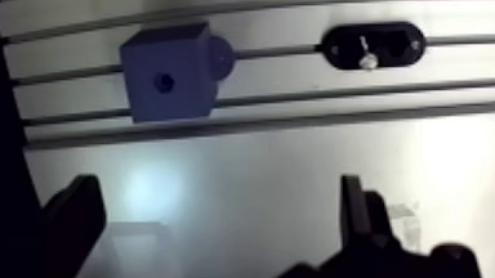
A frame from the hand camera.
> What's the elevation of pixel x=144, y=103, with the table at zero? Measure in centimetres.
6.6 centimeters
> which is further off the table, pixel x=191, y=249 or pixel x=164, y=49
pixel x=164, y=49
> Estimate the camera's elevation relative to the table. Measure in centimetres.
49.0 centimeters
